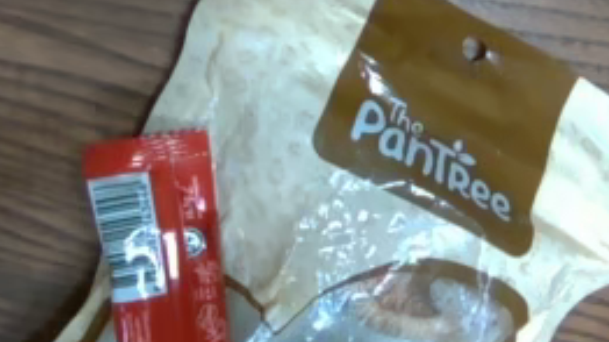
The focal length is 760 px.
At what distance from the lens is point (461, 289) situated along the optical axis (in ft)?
0.70

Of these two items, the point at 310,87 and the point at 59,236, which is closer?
the point at 310,87

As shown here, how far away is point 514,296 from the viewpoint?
0.22 metres

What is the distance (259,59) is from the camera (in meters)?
0.20

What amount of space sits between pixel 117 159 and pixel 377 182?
69 mm

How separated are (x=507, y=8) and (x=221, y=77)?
9.3cm

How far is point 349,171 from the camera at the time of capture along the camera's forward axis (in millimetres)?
202

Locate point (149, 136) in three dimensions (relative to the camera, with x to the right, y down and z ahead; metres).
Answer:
(-0.041, -0.010, 0.203)

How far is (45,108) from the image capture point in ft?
0.71

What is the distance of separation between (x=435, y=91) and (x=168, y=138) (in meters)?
0.08

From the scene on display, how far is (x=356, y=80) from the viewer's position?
0.20 m

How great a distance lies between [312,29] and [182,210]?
6.0cm

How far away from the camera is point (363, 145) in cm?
20.3

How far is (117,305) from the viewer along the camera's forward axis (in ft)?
0.65

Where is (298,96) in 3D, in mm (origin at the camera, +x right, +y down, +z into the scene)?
(-2, -20, 202)

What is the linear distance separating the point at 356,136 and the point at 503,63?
57mm

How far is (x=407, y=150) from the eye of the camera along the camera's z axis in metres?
0.21

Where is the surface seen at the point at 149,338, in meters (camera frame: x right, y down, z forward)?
(-0.039, 0.042, 0.199)
